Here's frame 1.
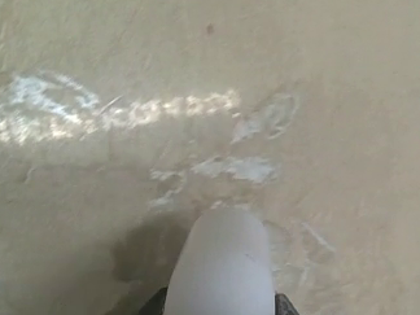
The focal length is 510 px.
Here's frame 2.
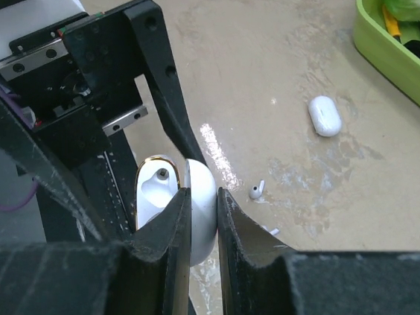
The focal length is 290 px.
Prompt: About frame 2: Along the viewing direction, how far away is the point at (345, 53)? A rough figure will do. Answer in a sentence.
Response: Along the camera's viewing axis, the point at (345, 53) is 508 millimeters out.

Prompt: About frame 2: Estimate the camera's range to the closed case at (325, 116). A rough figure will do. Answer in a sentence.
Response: In camera coordinates, the closed case at (325, 116) has a depth of 435 millimeters.

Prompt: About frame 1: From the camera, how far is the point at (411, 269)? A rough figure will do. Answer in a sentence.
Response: From where the picture was taken, the point at (411, 269) is about 214 millimeters away.

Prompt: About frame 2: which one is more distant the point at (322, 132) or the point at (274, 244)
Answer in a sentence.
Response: As for the point at (322, 132) and the point at (274, 244), the farther away is the point at (322, 132).

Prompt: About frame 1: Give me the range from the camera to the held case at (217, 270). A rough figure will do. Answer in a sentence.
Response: The held case at (217, 270) is at a depth of 108 millimeters.

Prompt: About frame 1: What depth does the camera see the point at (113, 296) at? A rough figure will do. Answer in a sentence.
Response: The camera sees the point at (113, 296) at a depth of 162 millimeters.

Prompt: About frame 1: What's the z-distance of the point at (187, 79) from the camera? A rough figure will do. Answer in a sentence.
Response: Seen from the camera, the point at (187, 79) lies at a depth of 174 millimeters.

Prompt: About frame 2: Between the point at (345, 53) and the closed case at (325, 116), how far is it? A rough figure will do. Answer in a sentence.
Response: The estimated distance from the point at (345, 53) to the closed case at (325, 116) is 156 millimeters.

